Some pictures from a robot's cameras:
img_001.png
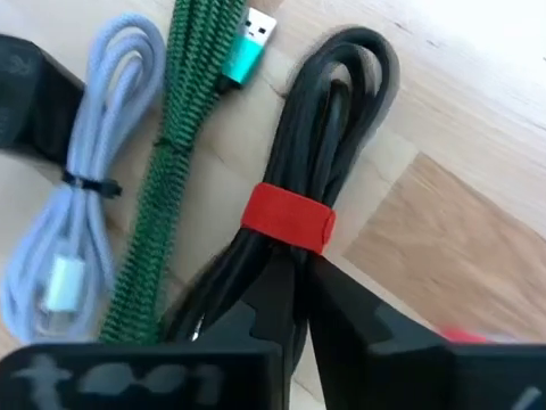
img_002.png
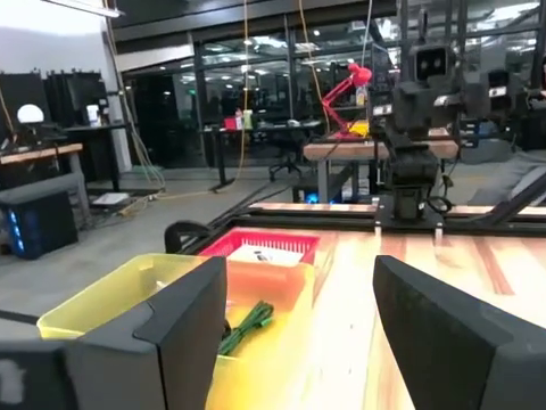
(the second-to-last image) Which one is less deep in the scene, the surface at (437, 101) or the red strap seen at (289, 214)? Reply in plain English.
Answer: Between the red strap seen at (289, 214) and the surface at (437, 101), the nearer to the camera turns out to be the red strap seen at (289, 214).
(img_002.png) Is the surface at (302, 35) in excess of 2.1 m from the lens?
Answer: yes
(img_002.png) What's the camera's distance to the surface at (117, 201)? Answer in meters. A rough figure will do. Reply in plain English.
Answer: The z-distance from the camera to the surface at (117, 201) is 4.23 m.
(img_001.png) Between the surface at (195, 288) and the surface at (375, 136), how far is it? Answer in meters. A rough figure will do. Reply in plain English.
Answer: The distance from the surface at (375, 136) to the surface at (195, 288) is 0.08 m.
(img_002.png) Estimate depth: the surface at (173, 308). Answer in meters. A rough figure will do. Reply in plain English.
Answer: The z-distance from the camera to the surface at (173, 308) is 0.07 m.
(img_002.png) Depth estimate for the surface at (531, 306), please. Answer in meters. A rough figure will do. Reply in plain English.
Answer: The depth of the surface at (531, 306) is 0.44 m.
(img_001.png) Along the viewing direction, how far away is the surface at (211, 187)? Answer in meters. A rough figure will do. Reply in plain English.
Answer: As far as I can tell, the surface at (211, 187) is 0.13 m from the camera.
